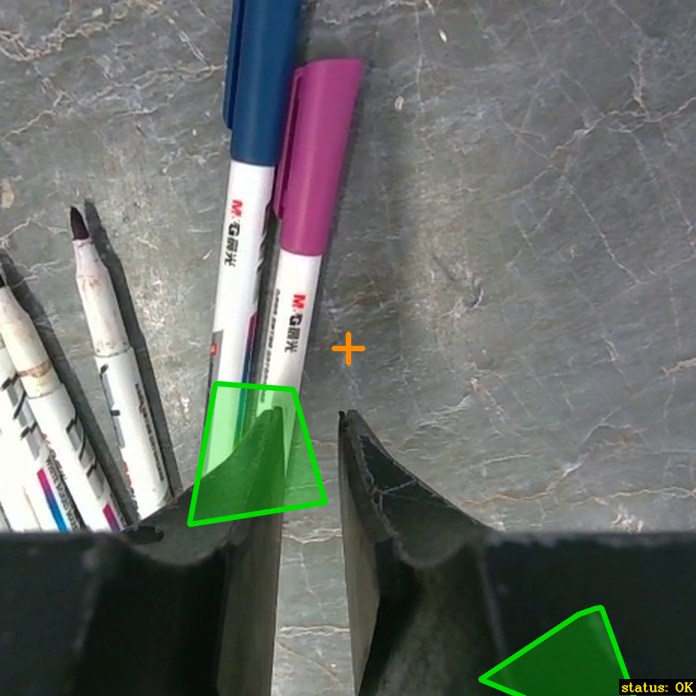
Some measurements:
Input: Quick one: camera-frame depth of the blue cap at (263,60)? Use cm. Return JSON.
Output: {"value_cm": 11.9}
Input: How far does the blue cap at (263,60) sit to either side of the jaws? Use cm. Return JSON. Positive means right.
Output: {"right_cm": -0.9}
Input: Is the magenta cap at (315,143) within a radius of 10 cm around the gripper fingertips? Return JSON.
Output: {"value": true}
